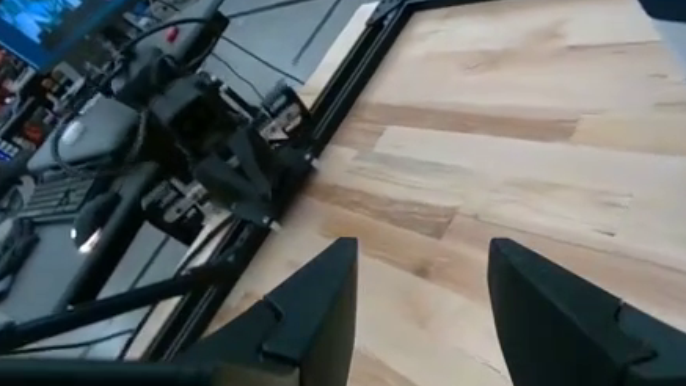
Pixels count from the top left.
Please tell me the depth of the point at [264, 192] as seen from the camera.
46.0 centimeters.

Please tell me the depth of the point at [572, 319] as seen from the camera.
6.8 centimeters.

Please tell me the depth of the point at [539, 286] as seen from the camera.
7.8 centimeters.

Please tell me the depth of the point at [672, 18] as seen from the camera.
28.6 centimeters.

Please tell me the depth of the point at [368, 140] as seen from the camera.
71.5 centimeters.

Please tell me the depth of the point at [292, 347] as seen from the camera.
6.2 centimeters.

